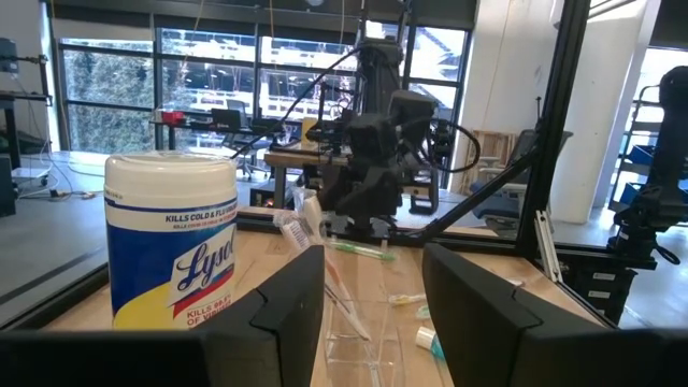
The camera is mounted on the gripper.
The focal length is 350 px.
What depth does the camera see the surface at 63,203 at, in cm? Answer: 340.4 cm or so.
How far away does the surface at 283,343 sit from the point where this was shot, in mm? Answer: The depth is 59 mm.
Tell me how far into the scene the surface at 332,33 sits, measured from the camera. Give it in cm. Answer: 436.4 cm.
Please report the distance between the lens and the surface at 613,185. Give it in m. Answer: Approximately 4.383 m.
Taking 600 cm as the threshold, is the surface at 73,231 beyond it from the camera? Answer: No
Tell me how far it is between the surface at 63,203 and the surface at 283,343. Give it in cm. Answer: Straight line: 435.1 cm.
